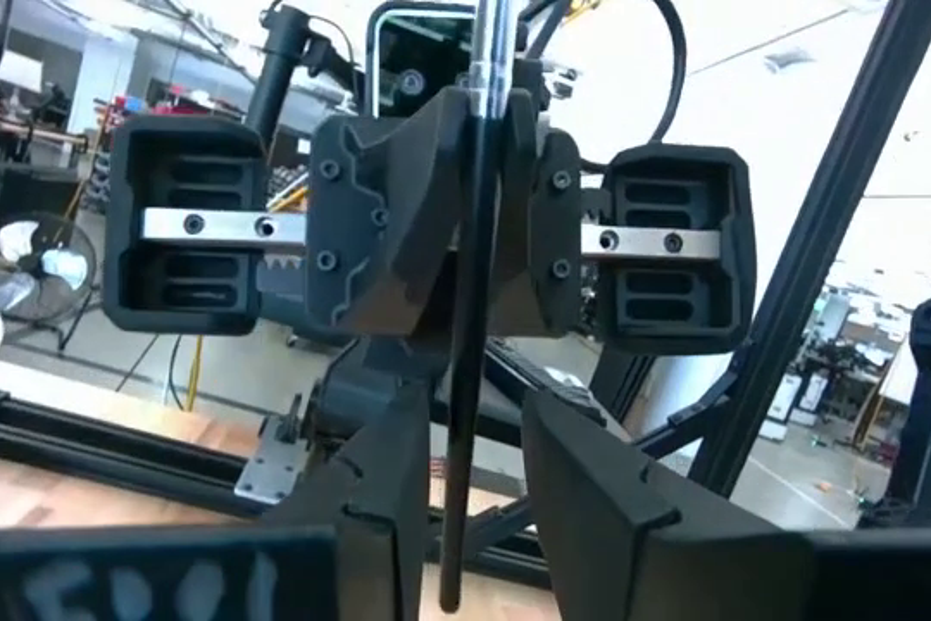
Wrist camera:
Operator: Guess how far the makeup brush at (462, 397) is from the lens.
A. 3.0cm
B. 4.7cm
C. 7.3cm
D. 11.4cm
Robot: D. 11.4cm
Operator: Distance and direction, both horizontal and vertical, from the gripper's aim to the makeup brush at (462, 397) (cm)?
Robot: 0.4cm left, 0.1cm up
